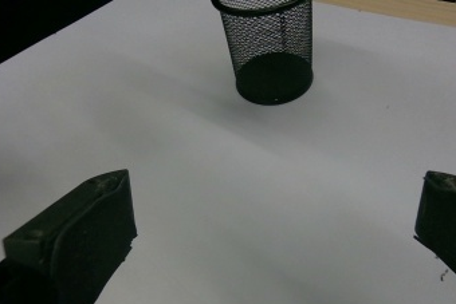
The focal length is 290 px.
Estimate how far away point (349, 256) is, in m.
0.194
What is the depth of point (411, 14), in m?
0.376
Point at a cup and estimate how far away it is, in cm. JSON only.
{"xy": [271, 51], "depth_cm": 24.6}
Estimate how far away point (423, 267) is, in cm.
18.3
